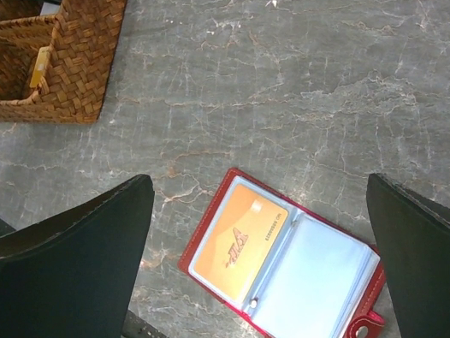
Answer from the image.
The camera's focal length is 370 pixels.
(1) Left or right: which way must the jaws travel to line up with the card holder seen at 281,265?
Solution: I'd say right.
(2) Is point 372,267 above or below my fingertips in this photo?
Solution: In the photo, point 372,267 is below the fingertips.
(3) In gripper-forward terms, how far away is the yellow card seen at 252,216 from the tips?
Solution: Roughly 6.6 centimeters.
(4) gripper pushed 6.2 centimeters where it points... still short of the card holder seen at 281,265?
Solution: no
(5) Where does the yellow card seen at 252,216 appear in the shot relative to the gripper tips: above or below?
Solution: In the shot, the yellow card seen at 252,216 is below the gripper tips.
